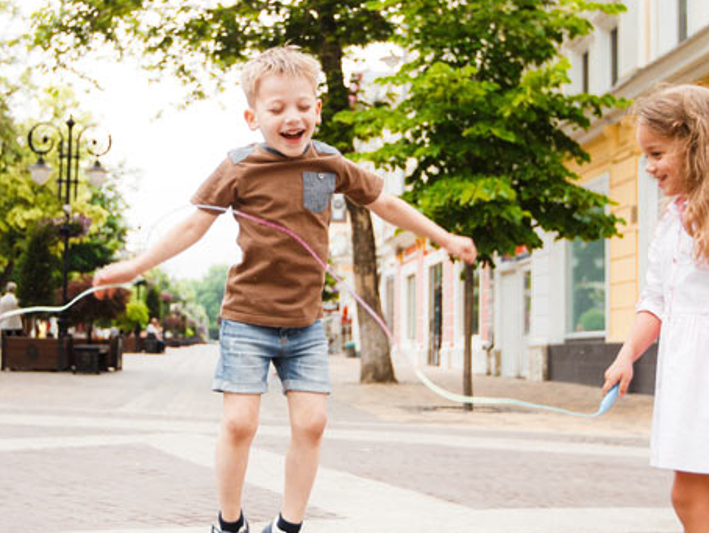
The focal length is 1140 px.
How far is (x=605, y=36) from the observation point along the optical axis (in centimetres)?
2014

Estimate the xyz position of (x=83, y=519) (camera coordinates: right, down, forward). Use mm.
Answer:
(-1250, 1169, 5174)

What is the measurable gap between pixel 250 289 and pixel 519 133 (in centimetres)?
1038

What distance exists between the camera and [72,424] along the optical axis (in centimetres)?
1026

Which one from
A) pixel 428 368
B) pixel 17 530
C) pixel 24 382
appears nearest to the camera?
pixel 17 530

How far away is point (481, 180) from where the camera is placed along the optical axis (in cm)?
1294

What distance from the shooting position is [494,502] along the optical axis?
6032mm

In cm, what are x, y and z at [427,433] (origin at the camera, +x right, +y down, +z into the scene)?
(65, 151, 1035)

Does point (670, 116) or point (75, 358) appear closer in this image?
point (670, 116)

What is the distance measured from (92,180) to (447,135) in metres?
9.79

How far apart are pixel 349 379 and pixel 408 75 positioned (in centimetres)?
1111

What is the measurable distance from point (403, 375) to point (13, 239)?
2335 centimetres

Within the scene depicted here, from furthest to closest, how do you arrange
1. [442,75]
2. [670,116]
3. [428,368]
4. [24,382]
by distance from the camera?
[428,368] > [24,382] > [442,75] > [670,116]

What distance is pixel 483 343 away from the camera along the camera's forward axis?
27.2 meters

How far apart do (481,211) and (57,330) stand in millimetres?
13364

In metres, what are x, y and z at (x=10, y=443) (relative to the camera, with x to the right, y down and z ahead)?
(-2.59, 1.33, 8.39)

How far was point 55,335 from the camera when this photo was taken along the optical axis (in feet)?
82.6

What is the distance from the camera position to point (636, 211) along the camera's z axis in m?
18.0

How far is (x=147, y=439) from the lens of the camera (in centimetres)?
889

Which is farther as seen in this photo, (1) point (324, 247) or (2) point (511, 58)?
(2) point (511, 58)

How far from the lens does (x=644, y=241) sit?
17689 mm

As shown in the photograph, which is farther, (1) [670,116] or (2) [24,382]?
(2) [24,382]

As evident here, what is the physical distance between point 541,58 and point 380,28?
5.64 meters
